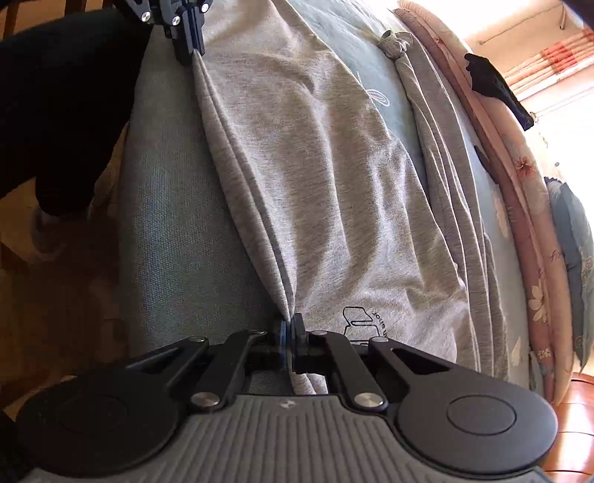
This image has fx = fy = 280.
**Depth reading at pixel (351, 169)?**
Estimated at 238mm.

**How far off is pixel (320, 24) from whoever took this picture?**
It's roughly 326mm from the lens.

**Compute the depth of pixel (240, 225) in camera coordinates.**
Looks like 162mm.

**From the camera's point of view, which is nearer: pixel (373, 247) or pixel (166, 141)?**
Should be pixel (166, 141).

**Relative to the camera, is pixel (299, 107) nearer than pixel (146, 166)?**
No

